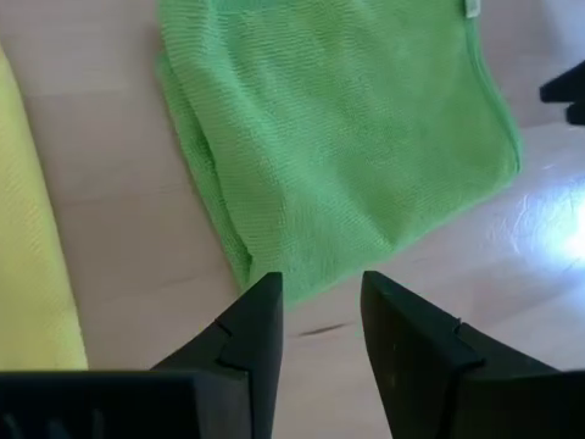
I need the actual distance from pixel (74, 344) to pixel (441, 151), not the on-screen one. (Unit: cm) A rough figure will do. Write numbers in words.
Answer: twenty-three centimetres
What's the camera's distance to pixel (289, 27) (cm)? A rough figure will do. Write numbers in words.
Answer: twenty-one centimetres
Tell me the distance from the viewpoint to pixel (74, 344). (Unit: cm) A rough figure will do. Write numbers in words.
Answer: seventeen centimetres
Is pixel (579, 122) or pixel (558, 106) the nearer one?
Answer: pixel (579, 122)
Which of these is closer to the viewer: pixel (441, 151) or pixel (159, 248)?
Answer: pixel (159, 248)
depth from camera for pixel (536, 94)
(Unit: cm) A rough figure will do. Write numbers in words.
Answer: thirty centimetres
How much distance lies between pixel (159, 248) and pixel (579, 122), point to point (cm)? A rough figure will do. Write numbers in words.
Answer: twenty-six centimetres
